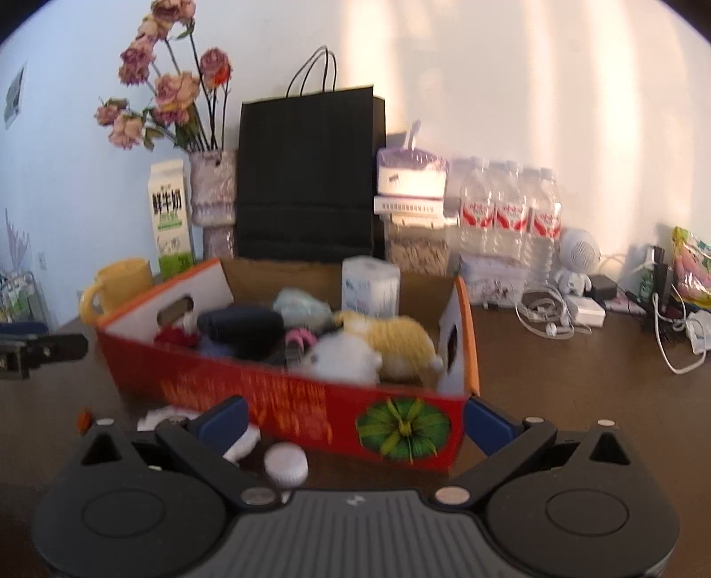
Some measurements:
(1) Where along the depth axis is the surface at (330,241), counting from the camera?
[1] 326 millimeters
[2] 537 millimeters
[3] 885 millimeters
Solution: 2
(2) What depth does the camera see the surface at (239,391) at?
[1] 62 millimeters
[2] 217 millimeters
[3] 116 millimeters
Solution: 2
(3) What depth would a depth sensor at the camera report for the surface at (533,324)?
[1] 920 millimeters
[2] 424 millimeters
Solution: 2
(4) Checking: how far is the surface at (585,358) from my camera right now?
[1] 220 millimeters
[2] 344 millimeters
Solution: 2
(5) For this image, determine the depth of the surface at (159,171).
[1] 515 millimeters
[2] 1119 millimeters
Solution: 1
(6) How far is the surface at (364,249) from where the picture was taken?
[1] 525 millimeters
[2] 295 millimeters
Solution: 1
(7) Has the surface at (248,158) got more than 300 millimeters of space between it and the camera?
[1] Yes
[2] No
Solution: 1
